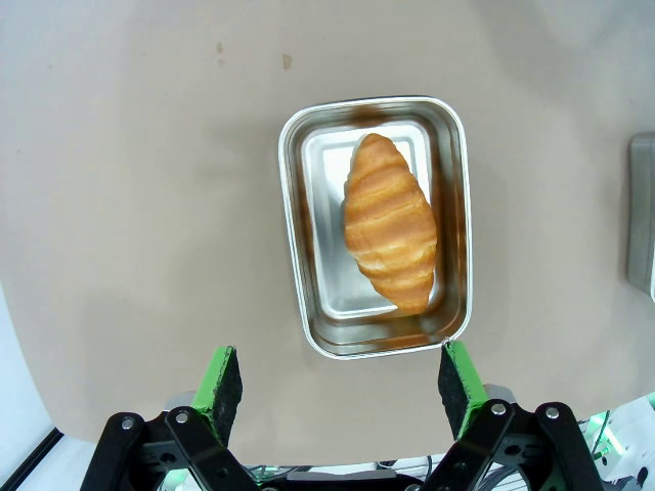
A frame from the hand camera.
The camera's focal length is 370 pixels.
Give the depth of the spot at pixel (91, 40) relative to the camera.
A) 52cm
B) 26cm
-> B)
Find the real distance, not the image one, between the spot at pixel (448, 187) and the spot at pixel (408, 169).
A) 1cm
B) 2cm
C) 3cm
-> C)
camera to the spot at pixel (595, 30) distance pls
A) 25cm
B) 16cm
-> A)
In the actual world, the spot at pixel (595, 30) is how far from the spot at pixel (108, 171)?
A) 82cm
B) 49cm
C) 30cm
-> B)
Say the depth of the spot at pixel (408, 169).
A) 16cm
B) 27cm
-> B)
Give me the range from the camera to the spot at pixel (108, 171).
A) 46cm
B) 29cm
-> B)
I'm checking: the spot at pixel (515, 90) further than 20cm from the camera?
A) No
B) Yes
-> B)
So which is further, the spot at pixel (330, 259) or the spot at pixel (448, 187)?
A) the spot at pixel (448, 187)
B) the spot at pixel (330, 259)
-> B)
